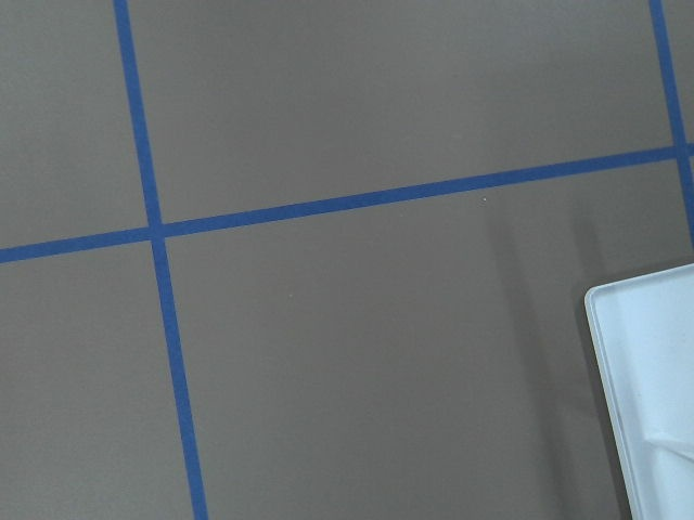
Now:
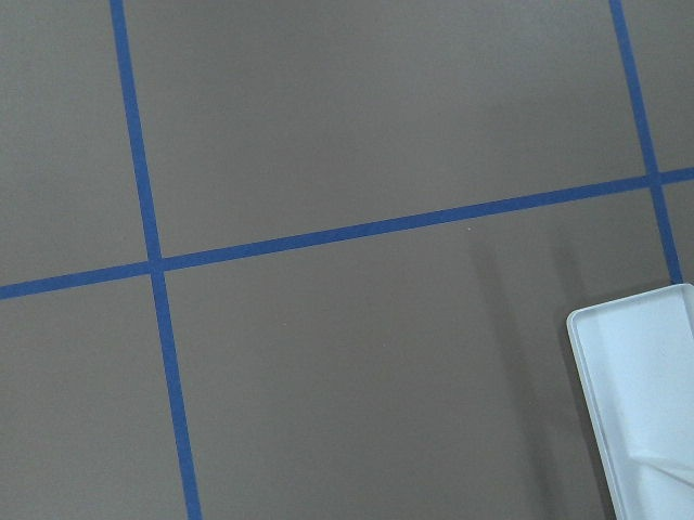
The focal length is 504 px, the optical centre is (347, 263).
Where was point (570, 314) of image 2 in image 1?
[589, 291]
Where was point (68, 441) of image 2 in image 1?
[65, 411]
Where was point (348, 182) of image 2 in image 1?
[359, 148]
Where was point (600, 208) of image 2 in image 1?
[623, 180]
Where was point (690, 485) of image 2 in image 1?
out of view
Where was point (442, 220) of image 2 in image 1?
[457, 189]
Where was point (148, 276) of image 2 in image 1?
[148, 243]
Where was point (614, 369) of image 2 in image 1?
[632, 349]
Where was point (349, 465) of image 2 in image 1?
[355, 441]
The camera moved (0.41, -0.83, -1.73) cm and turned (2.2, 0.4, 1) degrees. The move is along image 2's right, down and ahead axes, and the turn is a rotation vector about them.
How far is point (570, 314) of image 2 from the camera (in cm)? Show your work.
In image 1: (589, 291)
Lens distortion: small
Corrected for the turn = (589, 291) rotated by (-2.2, -0.4, -1) degrees = (586, 306)
Shift in x = 586 − 570 = 16 px
Pixels from centre = 586 − 347 = 239 px
Depth = (focal length × move right − pixels from centre × move ahead) / shift = (504 × 0.41 − 239 × (-1.73)) / 16 = (206.64 − (-413.47)) / 16 = 620.11 / 16 = 38.8 cm
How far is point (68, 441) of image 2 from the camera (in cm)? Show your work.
In image 1: (65, 411)
Lens distortion: small
Corrected for the turn = (65, 411) rotated by (-2.2, -0.4, -1) degrees = (60, 438)
Shift in x = 60 − 68 = -8 px, too small to triangulate
Depth by eye ≈ 37.2 cm
